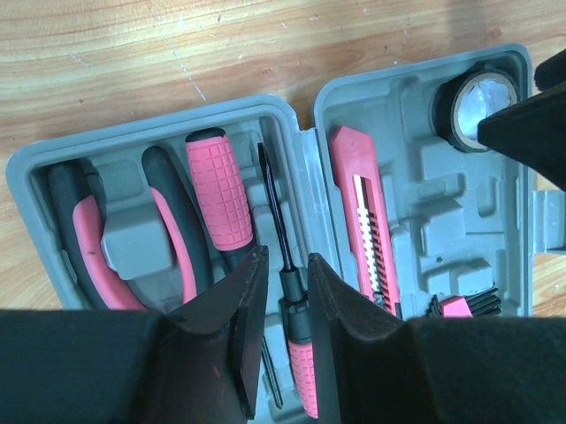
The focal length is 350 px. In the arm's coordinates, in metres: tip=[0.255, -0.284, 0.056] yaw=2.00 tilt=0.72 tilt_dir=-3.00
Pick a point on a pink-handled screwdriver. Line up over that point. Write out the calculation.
Pink-handled screwdriver: at (217, 199)
Spot straight below the gripper: (275, 242)
Error right in the image ≈ -0.029 m
Error up in the image ≈ 0.023 m
Image right, in the arm's axes = (cos(yaw), sin(yaw)) = (cos(2.00), sin(2.00)) = (-0.416, 0.909)
Image up, in the arm's axes = (-sin(yaw), cos(yaw)) = (-0.909, -0.416)
Move = error right × image right + error up × image up = -0.029 × (-0.416, 0.909) + 0.023 × (-0.909, -0.416) = (-0.009, -0.036) m
New position = tip + move = (0.255, -0.284) + (-0.009, -0.036) = (0.246, -0.320) m
Distance to move = √((-0.009)² + (-0.036)²) = 0.037 m
Lined up already (within 0.02 m)? 0.037 ≥ 0.02, so no
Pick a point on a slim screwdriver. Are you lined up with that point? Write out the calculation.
Slim screwdriver: at (296, 327)
Spot straight below the gripper: (275, 242)
Error right in the image ≈ 0.012 m
Error up in the image ≈ -0.047 m
Image right, in the arm's axes = (cos(yaw), sin(yaw)) = (cos(2.00), sin(2.00)) = (-0.416, 0.909)
Image up, in the arm's axes = (-sin(yaw), cos(yaw)) = (-0.909, -0.416)
Move = error right × image right + error up × image up = 0.012 × (-0.416, 0.909) + (-0.047) × (-0.909, -0.416) = (0.038, 0.030) m
New position = tip + move = (0.255, -0.284) + (0.038, 0.030) = (0.293, -0.254) m
Distance to move = √(0.038² + 0.030²) = 0.048 m
Lined up (within 0.02 m)? 0.048 ≥ 0.02, so no
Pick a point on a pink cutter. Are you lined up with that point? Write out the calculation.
Pink cutter: at (363, 221)
Spot straight below the gripper: (275, 242)
Error right in the image ≈ 0.048 m
Error up in the image ≈ 0.009 m
Image right, in the arm's axes = (cos(yaw), sin(yaw)) = (cos(2.00), sin(2.00)) = (-0.416, 0.909)
Image up, in the arm's axes = (-sin(yaw), cos(yaw)) = (-0.909, -0.416)
Move = error right × image right + error up × image up = 0.048 × (-0.416, 0.909) + 0.009 × (-0.909, -0.416) = (-0.028, 0.040) m
New position = tip + move = (0.255, -0.284) + (-0.028, 0.040) = (0.227, -0.244) m
Distance to move = √((-0.028)² + 0.040²) = 0.049 m
Lined up (within 0.02 m)? 0.049 ≥ 0.02, so no
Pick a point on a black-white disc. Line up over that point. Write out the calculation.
Black-white disc: at (473, 106)
Spot straight below the gripper: (275, 242)
Error right in the image ≈ 0.106 m
Error up in the image ≈ 0.071 m
Image right, in the arm's axes = (cos(yaw), sin(yaw)) = (cos(2.00), sin(2.00)) = (-0.416, 0.909)
Image up, in the arm's axes = (-sin(yaw), cos(yaw)) = (-0.909, -0.416)
Move = error right × image right + error up × image up = 0.106 × (-0.416, 0.909) + 0.071 × (-0.909, -0.416) = (-0.109, 0.067) m
New position = tip + move = (0.255, -0.284) + (-0.109, 0.067) = (0.146, -0.217) m
Distance to move = √((-0.109)² + 0.067²) = 0.128 m
Lined up already (within 0.02 m)? 0.128 ≥ 0.02, so no
